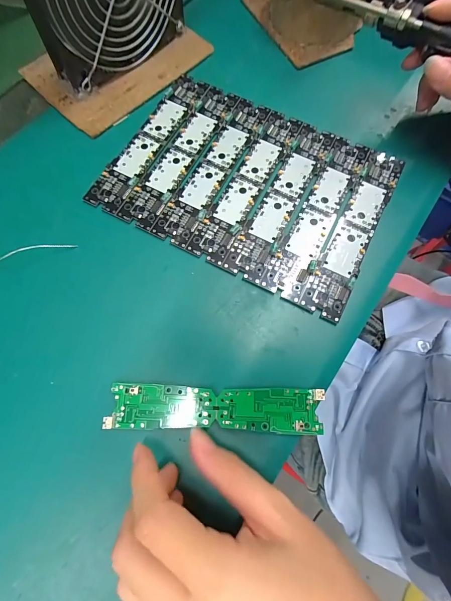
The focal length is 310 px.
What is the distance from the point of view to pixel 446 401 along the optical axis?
20.5 centimetres

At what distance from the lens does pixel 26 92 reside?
0.860 feet

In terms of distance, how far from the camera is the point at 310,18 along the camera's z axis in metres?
0.27

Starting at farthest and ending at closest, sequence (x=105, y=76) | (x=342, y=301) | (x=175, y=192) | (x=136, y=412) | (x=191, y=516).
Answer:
(x=105, y=76) > (x=175, y=192) > (x=342, y=301) > (x=136, y=412) > (x=191, y=516)

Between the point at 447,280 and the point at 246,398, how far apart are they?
329mm

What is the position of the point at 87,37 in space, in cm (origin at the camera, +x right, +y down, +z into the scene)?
(-10.1, -19.2, 22.8)

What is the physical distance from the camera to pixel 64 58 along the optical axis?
234mm

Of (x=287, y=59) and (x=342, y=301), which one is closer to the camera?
(x=342, y=301)

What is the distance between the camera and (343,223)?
0.23 metres

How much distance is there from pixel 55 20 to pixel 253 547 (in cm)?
33.0

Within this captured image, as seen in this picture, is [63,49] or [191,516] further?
[63,49]

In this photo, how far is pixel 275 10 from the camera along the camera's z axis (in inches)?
11.06

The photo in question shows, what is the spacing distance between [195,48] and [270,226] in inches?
7.80

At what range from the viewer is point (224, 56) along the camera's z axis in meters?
0.29

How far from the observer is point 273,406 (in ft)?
0.62

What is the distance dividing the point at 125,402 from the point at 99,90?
0.25 meters

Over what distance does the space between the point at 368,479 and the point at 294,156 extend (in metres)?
0.30

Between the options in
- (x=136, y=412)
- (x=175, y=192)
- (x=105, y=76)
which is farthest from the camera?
(x=105, y=76)

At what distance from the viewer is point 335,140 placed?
25.2cm

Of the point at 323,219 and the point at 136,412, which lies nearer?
the point at 136,412

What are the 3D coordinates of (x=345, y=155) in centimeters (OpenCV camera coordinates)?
(9.5, -11.6, 24.8)

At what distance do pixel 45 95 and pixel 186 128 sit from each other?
123mm

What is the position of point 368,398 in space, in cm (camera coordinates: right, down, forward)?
(14.5, 9.9, 31.6)
